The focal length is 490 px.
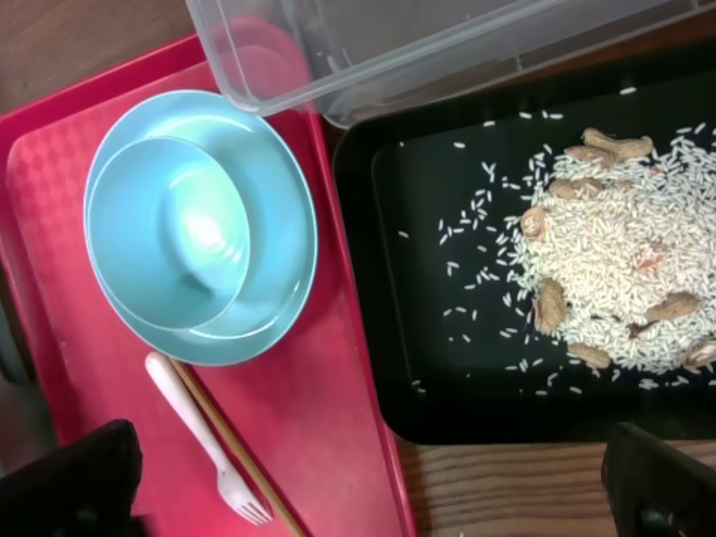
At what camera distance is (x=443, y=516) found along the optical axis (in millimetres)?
329

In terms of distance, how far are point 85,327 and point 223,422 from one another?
0.143 meters

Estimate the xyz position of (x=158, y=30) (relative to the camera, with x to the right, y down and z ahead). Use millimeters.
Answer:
(-137, -164, 334)

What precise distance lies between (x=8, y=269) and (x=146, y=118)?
0.189 m

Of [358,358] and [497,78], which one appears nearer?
[497,78]

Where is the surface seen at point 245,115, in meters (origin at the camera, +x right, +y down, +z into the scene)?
(-0.069, -0.095, 0.301)

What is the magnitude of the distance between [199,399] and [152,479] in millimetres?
101

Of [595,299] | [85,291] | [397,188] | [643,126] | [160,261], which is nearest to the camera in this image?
[643,126]

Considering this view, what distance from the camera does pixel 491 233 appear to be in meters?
0.281

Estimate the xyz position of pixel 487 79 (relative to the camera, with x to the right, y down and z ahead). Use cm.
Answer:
(7.2, -10.4, 26.5)

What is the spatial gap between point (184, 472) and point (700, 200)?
0.405 meters

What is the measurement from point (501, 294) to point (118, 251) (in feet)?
0.829

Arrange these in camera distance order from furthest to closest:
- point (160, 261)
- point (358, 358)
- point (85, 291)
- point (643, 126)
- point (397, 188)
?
point (85, 291), point (160, 261), point (358, 358), point (397, 188), point (643, 126)

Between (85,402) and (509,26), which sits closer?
(509,26)

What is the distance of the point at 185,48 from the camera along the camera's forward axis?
0.315m

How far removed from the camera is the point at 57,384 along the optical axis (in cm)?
41.6

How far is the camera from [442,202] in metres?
0.288

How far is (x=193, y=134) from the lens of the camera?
0.327 m

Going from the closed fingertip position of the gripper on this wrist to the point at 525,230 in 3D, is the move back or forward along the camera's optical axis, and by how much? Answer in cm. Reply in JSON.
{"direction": "forward", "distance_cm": 17.8}

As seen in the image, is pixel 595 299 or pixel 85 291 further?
pixel 85 291

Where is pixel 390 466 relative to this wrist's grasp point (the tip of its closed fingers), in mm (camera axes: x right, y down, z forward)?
(20, 100, 234)

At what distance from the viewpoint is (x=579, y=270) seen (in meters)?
0.266

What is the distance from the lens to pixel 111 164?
0.992 feet

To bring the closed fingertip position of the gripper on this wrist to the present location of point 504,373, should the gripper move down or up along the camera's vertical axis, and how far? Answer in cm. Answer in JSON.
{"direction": "down", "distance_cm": 3.0}

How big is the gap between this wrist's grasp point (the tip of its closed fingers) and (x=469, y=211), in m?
0.211

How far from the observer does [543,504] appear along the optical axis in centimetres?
30.4

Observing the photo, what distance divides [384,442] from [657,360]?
175 mm
